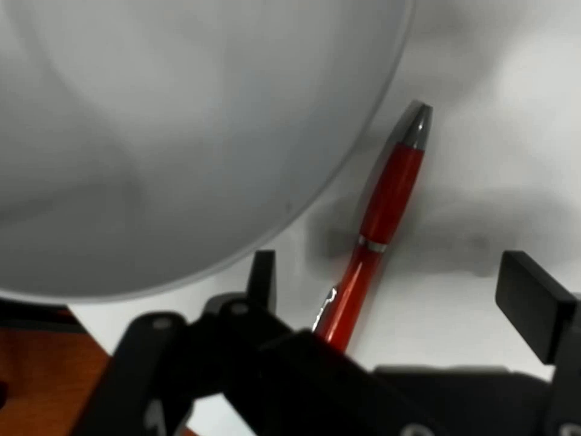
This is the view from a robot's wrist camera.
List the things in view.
Bowl, pen, white surface, brown surface, gripper

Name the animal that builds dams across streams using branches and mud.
The beaver

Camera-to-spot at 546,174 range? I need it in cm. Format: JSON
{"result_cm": 16.5}

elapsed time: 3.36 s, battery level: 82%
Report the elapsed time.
3.36 s

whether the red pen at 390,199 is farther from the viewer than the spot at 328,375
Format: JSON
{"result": true}

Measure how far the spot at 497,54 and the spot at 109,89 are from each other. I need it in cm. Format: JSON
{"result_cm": 13.7}

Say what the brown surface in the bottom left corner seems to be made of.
It seems to be made of wood.

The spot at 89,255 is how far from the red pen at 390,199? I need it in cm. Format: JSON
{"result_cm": 10.2}

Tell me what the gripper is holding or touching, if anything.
The gripper doesn't seem to be holding anything; its jaws are open.

